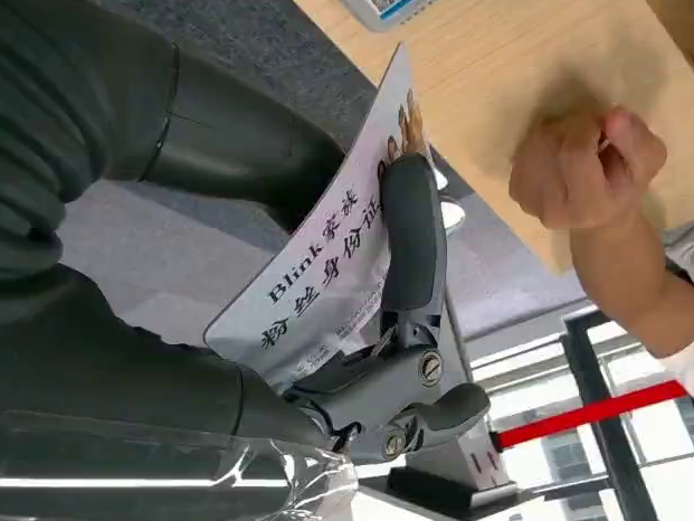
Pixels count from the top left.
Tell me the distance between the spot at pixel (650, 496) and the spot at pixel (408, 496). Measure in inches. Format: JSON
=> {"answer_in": 110.0}
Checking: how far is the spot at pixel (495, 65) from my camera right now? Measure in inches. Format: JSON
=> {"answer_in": 11.1}
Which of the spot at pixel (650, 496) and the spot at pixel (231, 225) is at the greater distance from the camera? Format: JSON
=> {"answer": "spot at pixel (650, 496)"}
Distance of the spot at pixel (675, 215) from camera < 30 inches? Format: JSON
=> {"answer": true}
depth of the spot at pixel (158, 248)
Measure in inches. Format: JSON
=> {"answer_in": 68.7}
